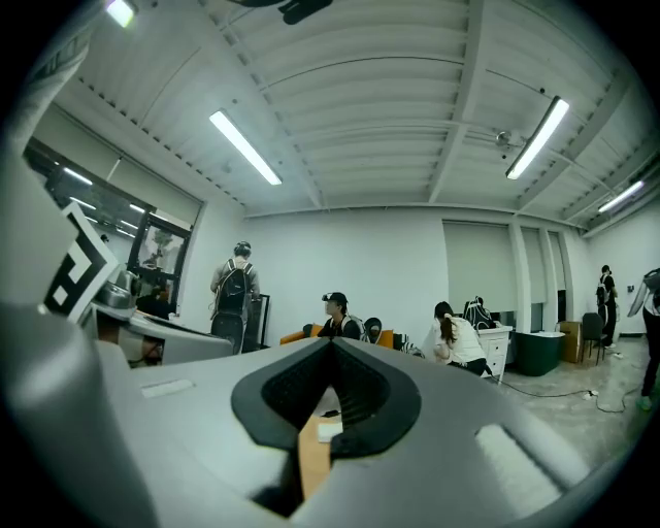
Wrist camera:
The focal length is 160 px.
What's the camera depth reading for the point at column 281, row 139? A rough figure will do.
1.4 m

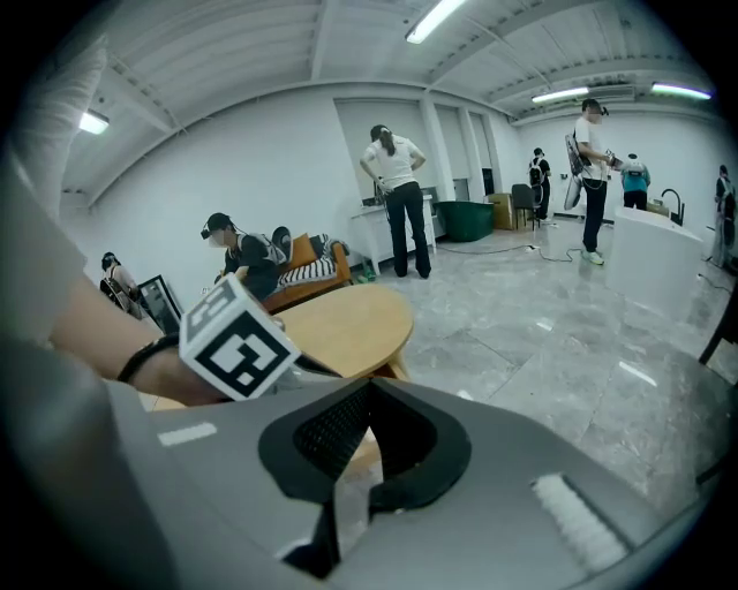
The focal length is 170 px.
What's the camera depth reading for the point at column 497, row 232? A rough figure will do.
2.5 m

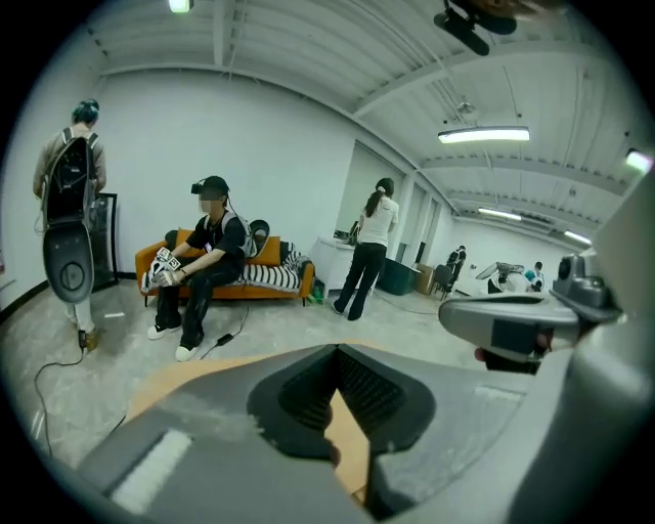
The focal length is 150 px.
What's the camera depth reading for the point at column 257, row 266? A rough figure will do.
1.6 m

